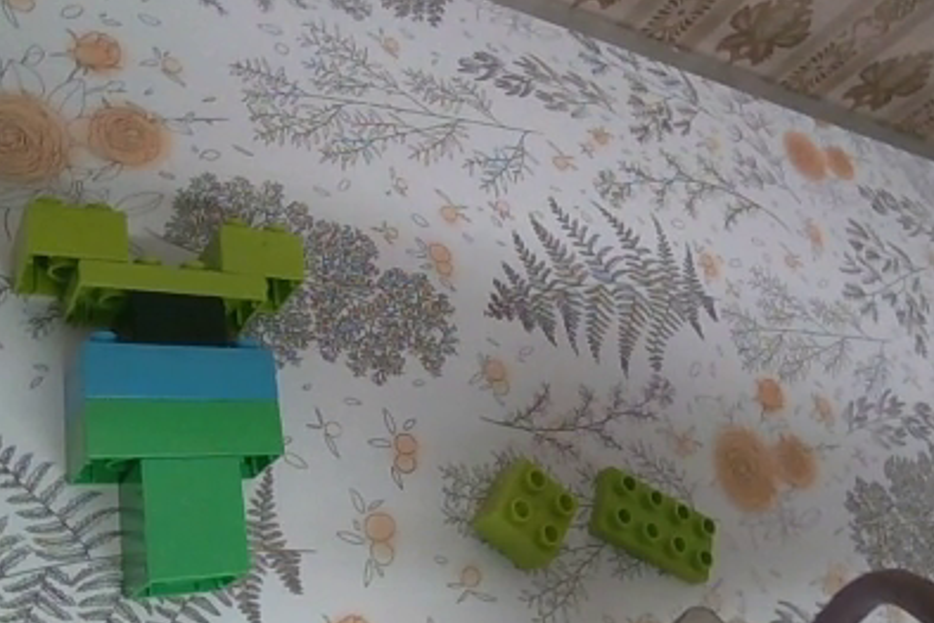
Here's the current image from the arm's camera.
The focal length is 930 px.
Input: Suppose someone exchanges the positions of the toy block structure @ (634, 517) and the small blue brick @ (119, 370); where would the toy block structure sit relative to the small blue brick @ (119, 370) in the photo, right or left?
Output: Left.
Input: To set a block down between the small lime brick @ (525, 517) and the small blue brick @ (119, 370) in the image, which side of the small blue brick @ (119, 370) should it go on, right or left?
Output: Right.
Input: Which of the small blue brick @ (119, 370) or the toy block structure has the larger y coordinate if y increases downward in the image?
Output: The toy block structure.
